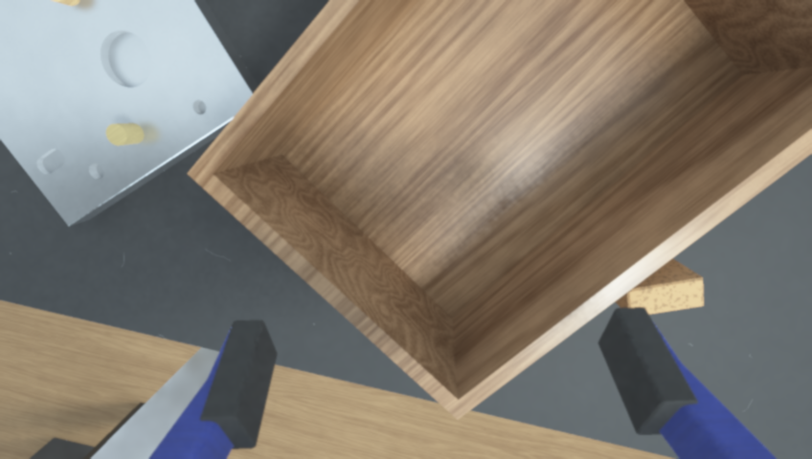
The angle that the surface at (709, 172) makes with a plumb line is 0 deg.
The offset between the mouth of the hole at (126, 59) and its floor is 6 millimeters.
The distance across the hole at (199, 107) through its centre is 8 millimeters.
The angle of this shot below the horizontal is 73 deg.
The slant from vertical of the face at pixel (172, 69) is 90 deg.
